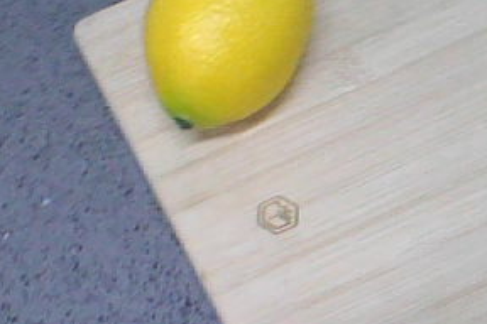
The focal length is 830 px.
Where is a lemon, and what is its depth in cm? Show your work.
Pixel: (229, 17)
Edges: (146, 26), (310, 26)
Size in pixels = 310 − 146 = 164 px
True size ≈ 6.5 cm
Distance = focal length × true size ÷ size in pixels = 830 × 6.5 ÷ 164 = 32.9 cm
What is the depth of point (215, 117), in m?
0.333
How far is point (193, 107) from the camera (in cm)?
32.9
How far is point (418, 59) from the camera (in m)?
0.364
